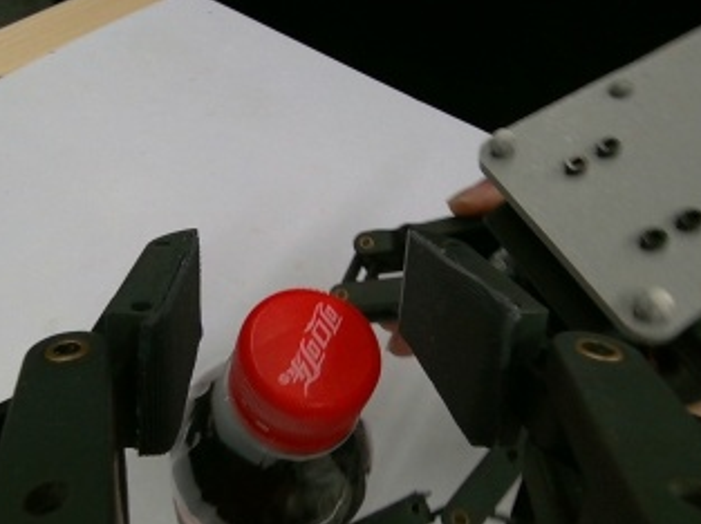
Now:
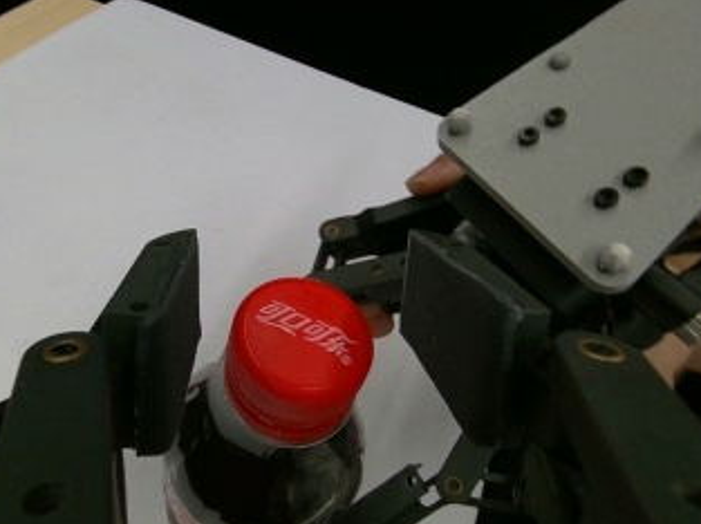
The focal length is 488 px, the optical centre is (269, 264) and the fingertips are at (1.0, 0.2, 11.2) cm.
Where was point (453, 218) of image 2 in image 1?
[490, 243]
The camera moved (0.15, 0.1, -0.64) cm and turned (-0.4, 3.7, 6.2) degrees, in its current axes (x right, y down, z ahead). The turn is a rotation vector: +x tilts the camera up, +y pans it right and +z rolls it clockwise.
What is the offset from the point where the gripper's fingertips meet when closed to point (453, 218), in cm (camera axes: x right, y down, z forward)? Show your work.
In image 1: (490, 243)
Lens distortion: small
Corrected for the turn = (490, 243) rotated by (0.4, -3.7, -6.2) degrees = (450, 219)
Shift in x = 450 - 453 = -3 px, too small to triangulate
Depth ≈ 17.7 cm
Right of the camera = (x - centre x) · depth / focal length = (453 - 269) · 17.7 / 488 = 6.7 cm
Down from the camera = (y - centre y) · depth / focal length = (218 - 264) · 17.7 / 488 = -1.7 cm
From the fingertips = (right, down, depth) - fingertips = (6.7, -1.7, 17.7) - (1.0, 0.2, 11.2) = (5.7, -1.9, 6.5) cm
Would the fingertips close on that exact spot? no
